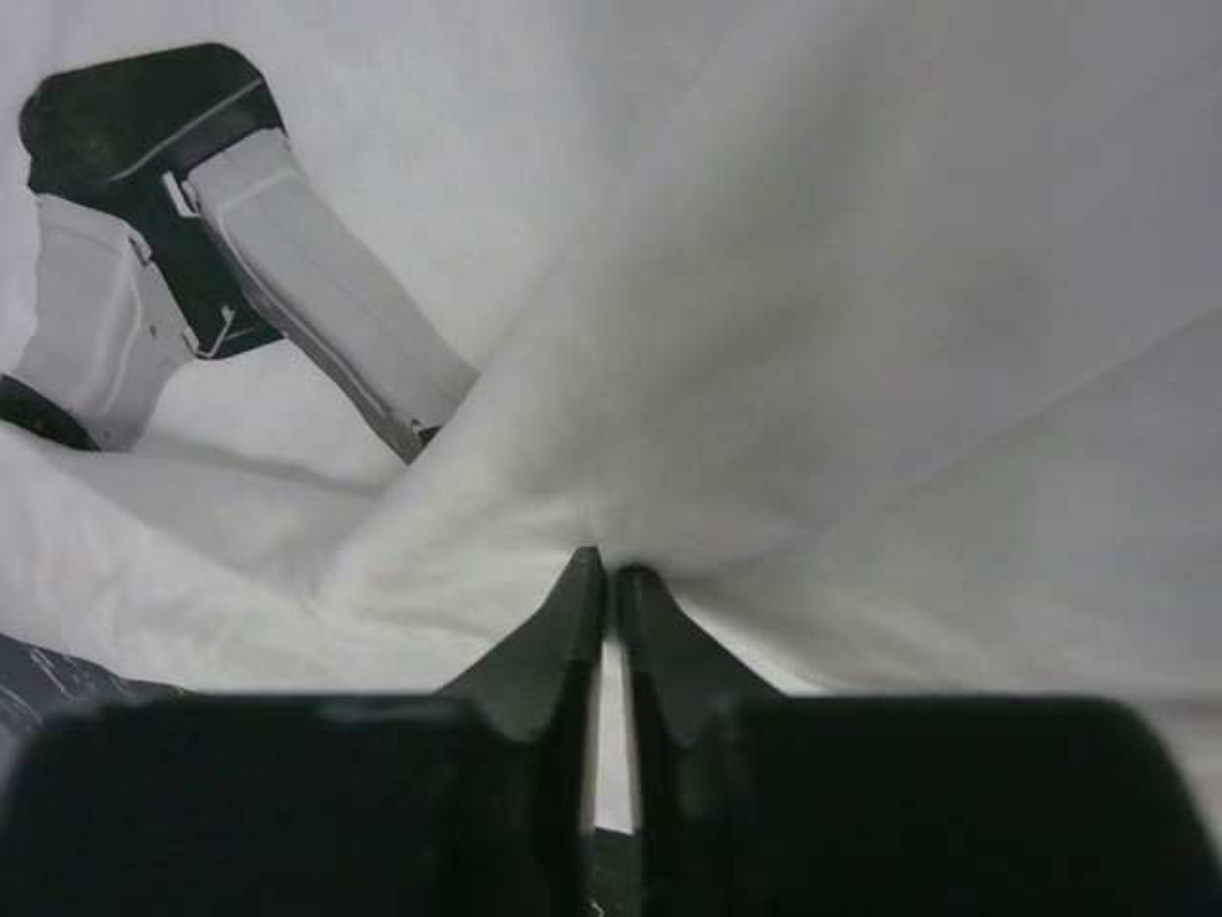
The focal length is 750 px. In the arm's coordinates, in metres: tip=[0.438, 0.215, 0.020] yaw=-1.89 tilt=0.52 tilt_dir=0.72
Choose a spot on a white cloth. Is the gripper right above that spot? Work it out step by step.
White cloth: at (833, 291)
Where the gripper would land: (625, 543)
Error right in the picture ≈ 0.034 m
Error up in the picture ≈ 0.061 m
Picture right, in the arm's axes = (cos(yaw), sin(yaw)) = (cos(-1.89), sin(-1.89)) = (-0.314, -0.949)
Picture up, in the arm's axes = (-sin(yaw), cos(yaw)) = (0.949, -0.314)
Move = error right × picture right + error up × picture up = 0.034 × (-0.314, -0.949) + 0.061 × (0.949, -0.314) = (0.047, -0.051) m
Goal = tip + move = (0.438, 0.215) + (0.047, -0.051) = (0.485, 0.164) m
Distance to move = √(0.047² + (-0.051)²) = 0.069 m
Lined up (within 0.02 m)? 0.069 ≥ 0.02, so no
